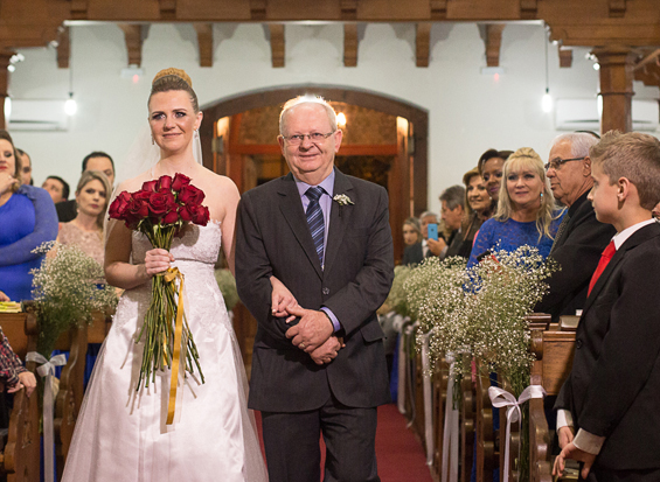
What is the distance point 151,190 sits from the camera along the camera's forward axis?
113 inches

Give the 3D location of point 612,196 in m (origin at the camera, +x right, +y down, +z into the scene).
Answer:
(0.86, -0.14, 2.86)

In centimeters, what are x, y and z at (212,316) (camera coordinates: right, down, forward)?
(-41, 26, 320)

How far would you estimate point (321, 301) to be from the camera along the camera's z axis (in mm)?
2975

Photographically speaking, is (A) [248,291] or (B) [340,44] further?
(B) [340,44]

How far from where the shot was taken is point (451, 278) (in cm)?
392

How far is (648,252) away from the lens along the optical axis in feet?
8.95

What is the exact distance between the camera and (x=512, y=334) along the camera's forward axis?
3300mm

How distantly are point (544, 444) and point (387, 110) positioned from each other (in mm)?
8379

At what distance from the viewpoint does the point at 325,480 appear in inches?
118

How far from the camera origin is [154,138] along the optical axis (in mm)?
3169

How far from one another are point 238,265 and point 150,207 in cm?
36

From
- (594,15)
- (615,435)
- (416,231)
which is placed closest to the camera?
(615,435)

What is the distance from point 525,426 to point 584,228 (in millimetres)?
804

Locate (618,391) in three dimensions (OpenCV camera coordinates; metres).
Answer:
(0.83, 0.43, 2.71)

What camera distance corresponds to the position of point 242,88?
10.8 meters

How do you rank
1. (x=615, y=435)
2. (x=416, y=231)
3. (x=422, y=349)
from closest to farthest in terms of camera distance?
(x=615, y=435) → (x=422, y=349) → (x=416, y=231)

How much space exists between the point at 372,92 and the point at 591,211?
7.60 meters

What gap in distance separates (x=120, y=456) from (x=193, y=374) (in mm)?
365

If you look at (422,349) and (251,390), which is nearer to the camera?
(251,390)

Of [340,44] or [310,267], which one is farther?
[340,44]

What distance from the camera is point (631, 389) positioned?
272cm

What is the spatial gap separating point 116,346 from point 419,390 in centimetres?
394
